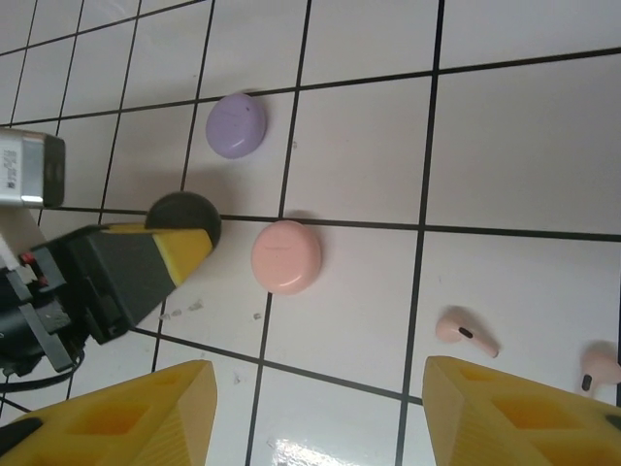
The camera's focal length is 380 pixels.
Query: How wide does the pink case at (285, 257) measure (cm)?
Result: 4.8cm.
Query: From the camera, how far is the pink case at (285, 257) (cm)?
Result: 24.7cm.
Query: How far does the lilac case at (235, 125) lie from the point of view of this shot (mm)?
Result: 282mm.
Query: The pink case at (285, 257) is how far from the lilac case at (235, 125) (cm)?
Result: 10.9cm.
